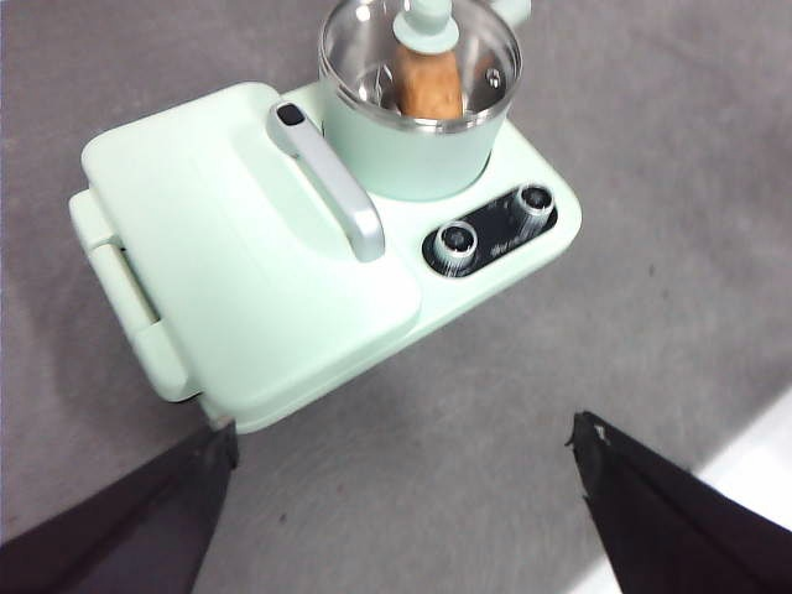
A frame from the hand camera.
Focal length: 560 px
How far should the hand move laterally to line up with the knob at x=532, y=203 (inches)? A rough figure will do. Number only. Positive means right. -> 4
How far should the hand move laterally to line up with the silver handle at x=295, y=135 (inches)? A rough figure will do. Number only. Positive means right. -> -3
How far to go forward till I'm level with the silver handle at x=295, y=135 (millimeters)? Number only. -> 313
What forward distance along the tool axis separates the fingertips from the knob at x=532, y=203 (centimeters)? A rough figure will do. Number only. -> 36
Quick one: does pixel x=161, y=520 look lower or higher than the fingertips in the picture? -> lower
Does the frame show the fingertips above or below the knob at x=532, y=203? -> below
